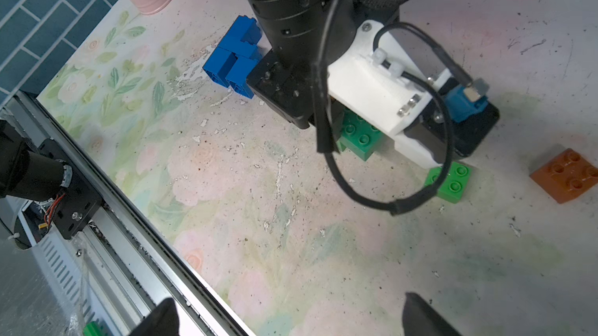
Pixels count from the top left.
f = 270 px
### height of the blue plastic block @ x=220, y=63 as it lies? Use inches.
1.2

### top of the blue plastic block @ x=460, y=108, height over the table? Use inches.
6.2

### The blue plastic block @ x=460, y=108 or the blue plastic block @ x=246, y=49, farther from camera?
blue plastic block @ x=246, y=49

